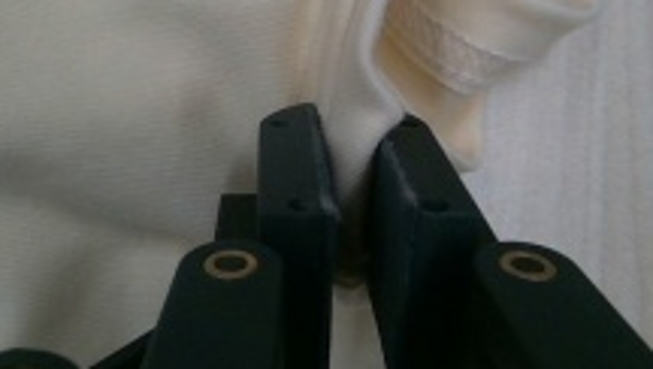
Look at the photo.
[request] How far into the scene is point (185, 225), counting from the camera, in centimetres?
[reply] about 9.6 cm
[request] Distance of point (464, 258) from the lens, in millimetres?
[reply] about 79 mm
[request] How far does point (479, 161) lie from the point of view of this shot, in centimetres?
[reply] about 11.8 cm
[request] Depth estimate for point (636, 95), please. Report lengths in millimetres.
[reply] about 127 mm
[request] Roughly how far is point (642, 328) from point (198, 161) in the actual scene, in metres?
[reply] about 0.086 m
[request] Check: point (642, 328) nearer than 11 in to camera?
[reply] yes
